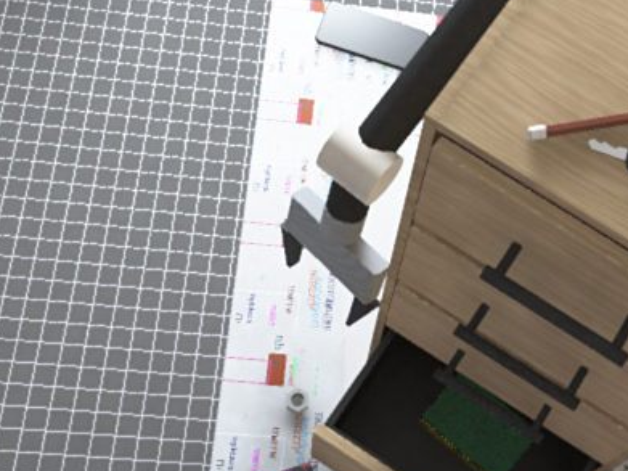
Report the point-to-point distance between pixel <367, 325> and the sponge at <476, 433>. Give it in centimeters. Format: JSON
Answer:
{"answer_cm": 26.3}
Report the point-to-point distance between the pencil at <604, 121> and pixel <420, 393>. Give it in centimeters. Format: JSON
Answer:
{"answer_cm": 52.6}
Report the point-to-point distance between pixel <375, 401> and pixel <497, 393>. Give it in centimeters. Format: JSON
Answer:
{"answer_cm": 17.5}
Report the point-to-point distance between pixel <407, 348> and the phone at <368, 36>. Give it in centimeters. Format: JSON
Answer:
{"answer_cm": 51.0}
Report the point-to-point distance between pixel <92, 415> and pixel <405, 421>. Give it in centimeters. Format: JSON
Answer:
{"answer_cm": 94.6}
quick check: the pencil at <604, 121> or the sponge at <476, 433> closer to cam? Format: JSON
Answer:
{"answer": "pencil"}
